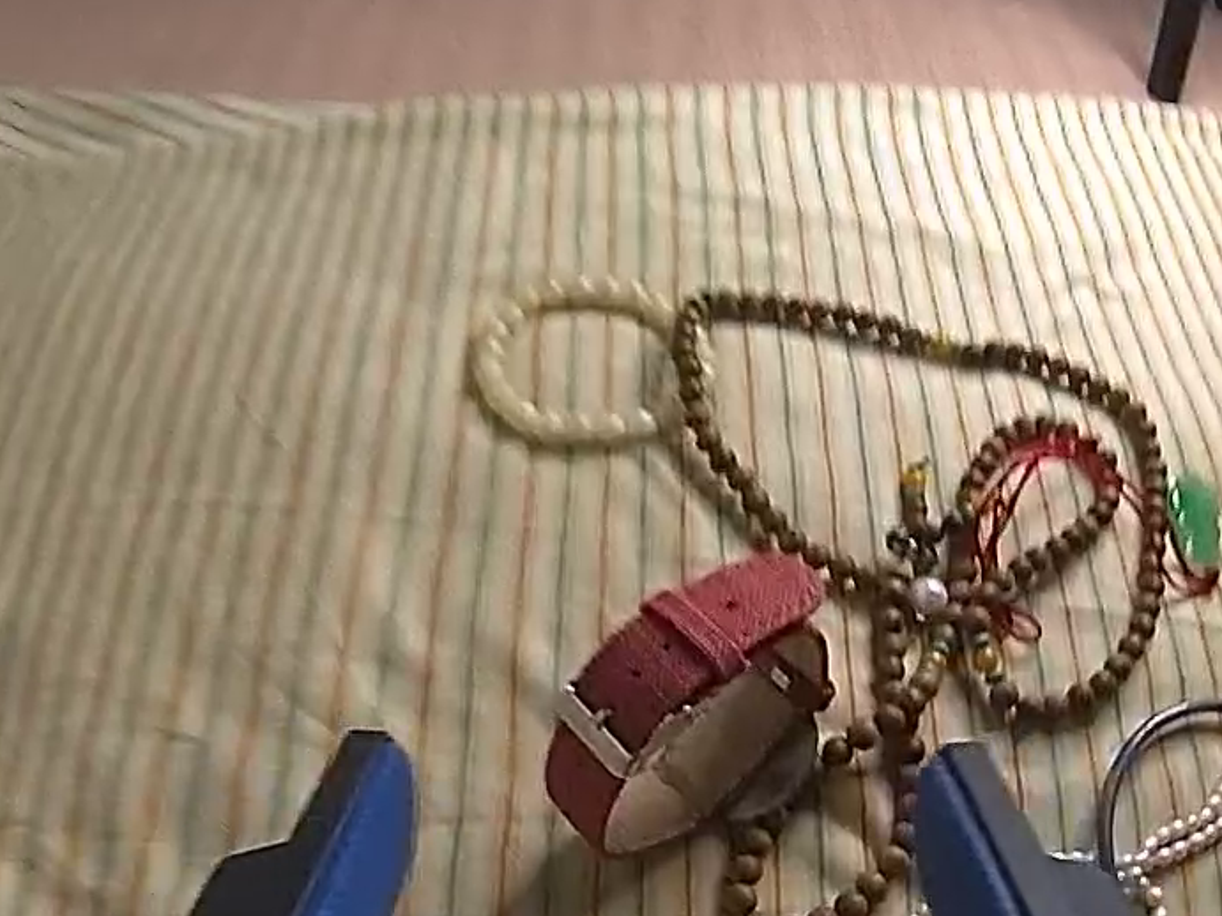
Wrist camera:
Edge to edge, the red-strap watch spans 6 cm.
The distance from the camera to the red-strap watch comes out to 18 cm.
